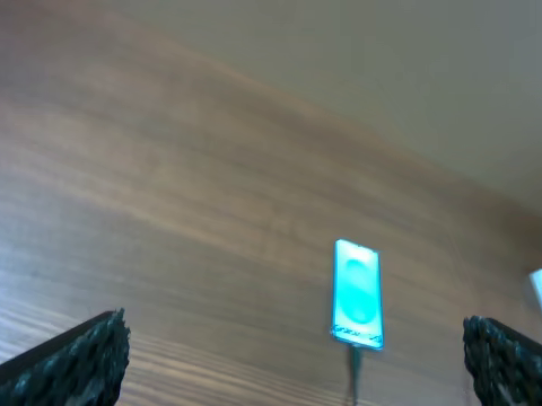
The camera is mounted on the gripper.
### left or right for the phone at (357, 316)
right

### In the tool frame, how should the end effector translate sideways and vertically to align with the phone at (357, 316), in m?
0.064 m right and 0.248 m down

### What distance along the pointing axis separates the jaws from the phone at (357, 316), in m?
around 0.271 m

